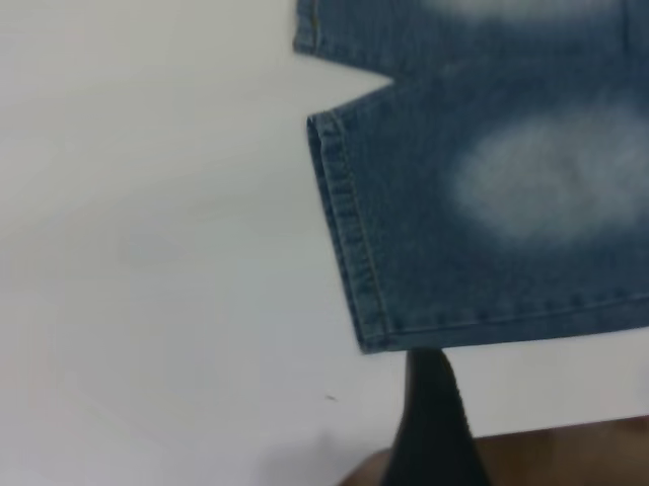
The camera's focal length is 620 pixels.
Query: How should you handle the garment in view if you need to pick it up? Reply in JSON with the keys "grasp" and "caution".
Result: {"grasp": "pinch a stitched edge of the fabric and lift slowly", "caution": "the fabric is soft and may fold or drag as it is lifted"}
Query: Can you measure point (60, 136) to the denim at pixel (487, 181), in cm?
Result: 31.4
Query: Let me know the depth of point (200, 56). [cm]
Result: 47.4
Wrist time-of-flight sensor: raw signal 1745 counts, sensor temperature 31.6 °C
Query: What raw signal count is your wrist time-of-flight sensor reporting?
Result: 1745 counts
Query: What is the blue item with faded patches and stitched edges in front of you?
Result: It looks like a pair of denim shorts or jeans.
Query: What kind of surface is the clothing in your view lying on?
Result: It is lying on a plain, pale, whitish surface.
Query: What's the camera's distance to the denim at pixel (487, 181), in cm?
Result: 43.3
